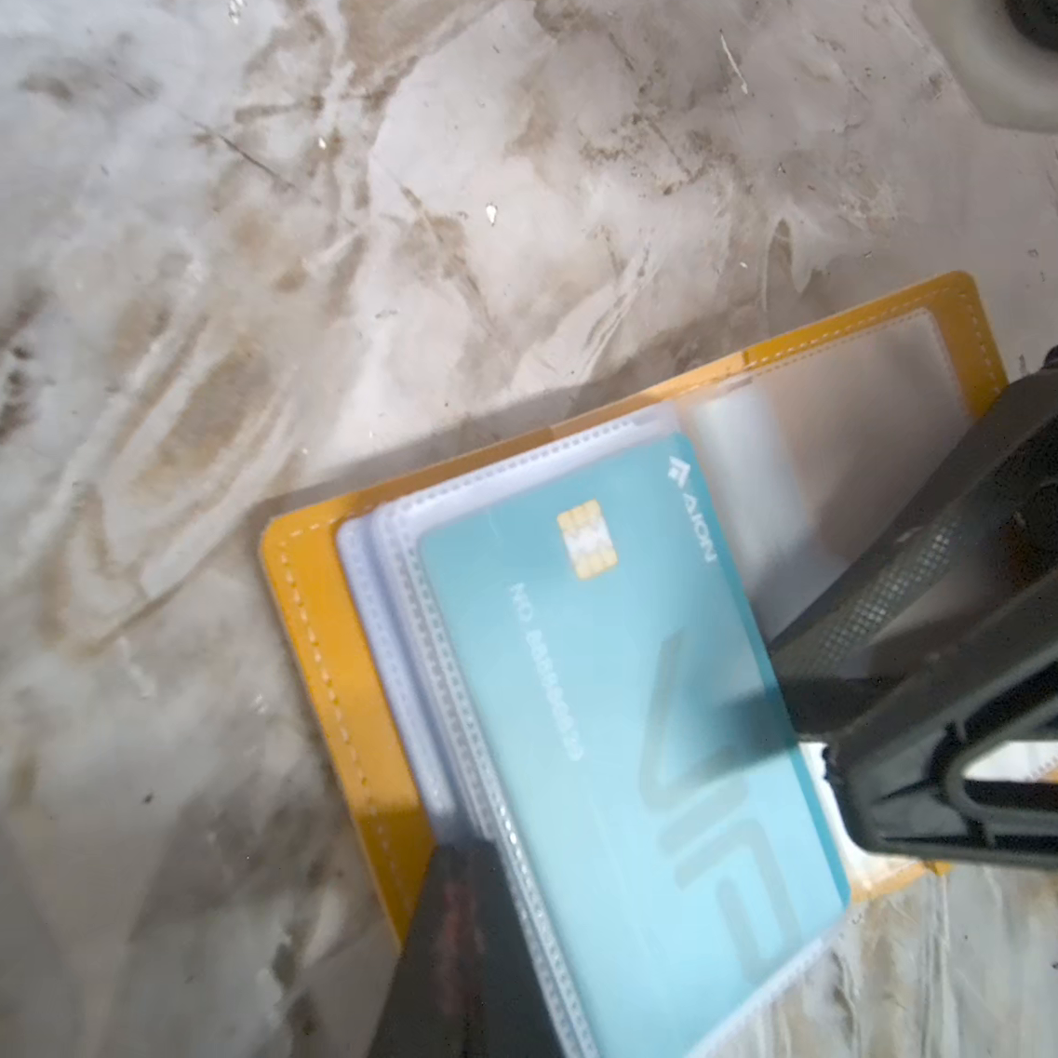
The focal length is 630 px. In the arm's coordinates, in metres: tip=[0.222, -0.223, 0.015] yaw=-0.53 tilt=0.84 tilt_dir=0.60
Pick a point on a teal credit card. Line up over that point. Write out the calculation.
Teal credit card: at (675, 842)
Spot straight below the gripper: (434, 881)
Offset right in the picture ≈ 0.033 m
Offset up in the picture ≈ 0.005 m
Picture right, in the arm's axes = (cos(yaw), sin(yaw)) = (cos(-0.53), sin(-0.53)) = (0.863, -0.506)
Picture up, in the arm's axes = (-sin(yaw), cos(yaw)) = (0.506, 0.863)
Move = offset right × picture right + offset up × picture up = 0.033 × (0.863, -0.506) + 0.005 × (0.506, 0.863) = (0.031, -0.012) m
Goal = tip + move = (0.222, -0.223) + (0.031, -0.012) = (0.253, -0.235) m
Distance to move = √(0.031² + (-0.012)²) = 0.033 m
Already lined up (within 0.02 m)? 0.033 ≥ 0.02, so no
